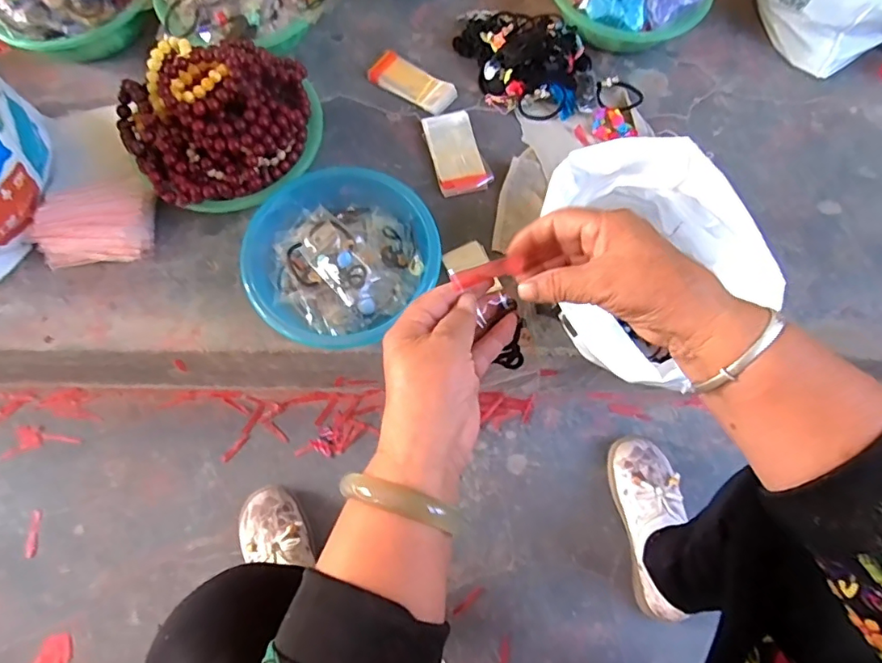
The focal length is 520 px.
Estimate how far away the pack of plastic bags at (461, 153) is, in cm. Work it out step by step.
Edge pixels: (447, 113), (469, 193)
Real span ≈ 11.4 cm
Apparent span = sqrt((469 - 447)^2 + (193 - 113)^2) = 83 px
Depth = focal length * real span / apparent span = 520 * 11.4 / 83 = 71.4 cm
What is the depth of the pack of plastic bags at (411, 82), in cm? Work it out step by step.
Edge pixels: (375, 62), (450, 104)
Real span ≈ 12.7 cm
Apparent span = sqrt((450 - 375)^2 + (104 - 62)^2) = 86 px
Depth = focal length * real span / apparent span = 520 * 12.7 / 86 = 76.8 cm
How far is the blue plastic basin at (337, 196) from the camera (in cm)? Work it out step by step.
Edge pixels: (239, 258), (442, 258)
Real span ≈ 24.8 cm
Apparent span = 442 - 239 = 203 px
Depth = focal length * real span / apparent span = 520 * 24.8 / 203 = 63.5 cm
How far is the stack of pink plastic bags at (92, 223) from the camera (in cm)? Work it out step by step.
Edge pixels: (28, 231), (154, 218)
Real span ≈ 15.7 cm
Apparent span = sqrt((154 - 28)^2 + (231 - 218)^2) = 127 px
Depth = focal length * real span / apparent span = 520 * 15.7 / 127 = 64.3 cm
